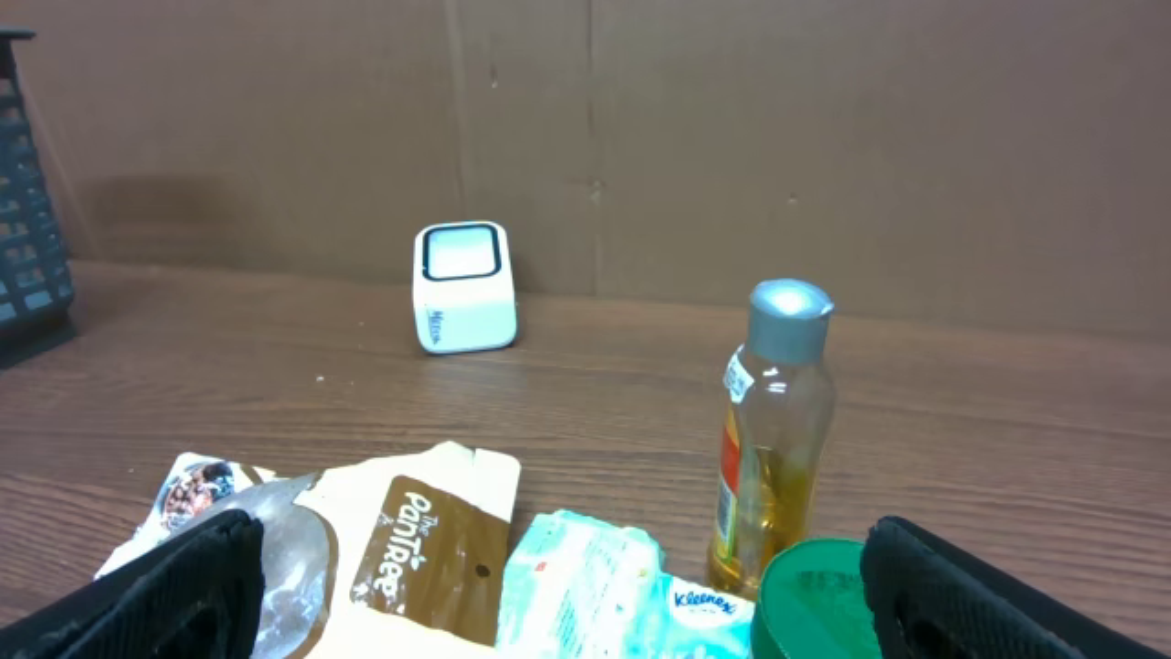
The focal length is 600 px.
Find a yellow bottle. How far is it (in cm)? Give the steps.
Pixel: (778, 383)
Edge pixels: (723, 434), (822, 443)
Apparent size = √((822 - 723)² + (443 - 434)²) = 99 px
Real size ≈ 4.1 cm
Distance = focal length · real size / apparent size = 600 · 4.1 / 99 = 24.8 cm
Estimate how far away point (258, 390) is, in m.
0.50
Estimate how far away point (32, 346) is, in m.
0.57
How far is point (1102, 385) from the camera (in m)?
0.46
